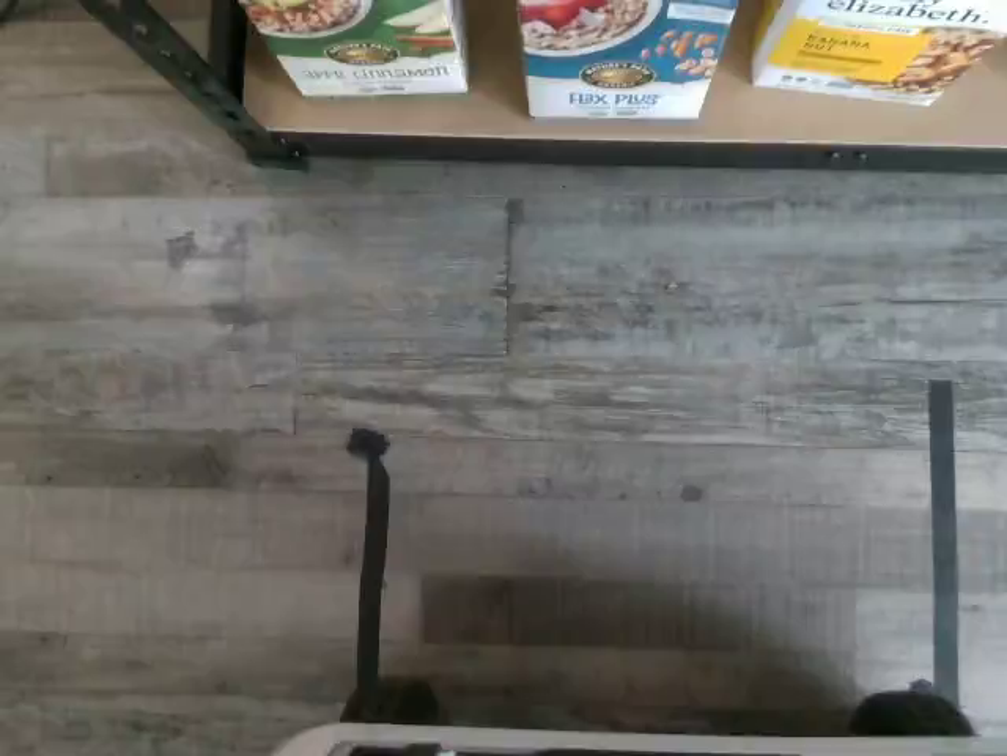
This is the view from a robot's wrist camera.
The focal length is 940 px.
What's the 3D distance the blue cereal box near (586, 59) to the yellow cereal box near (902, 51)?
0.204 m

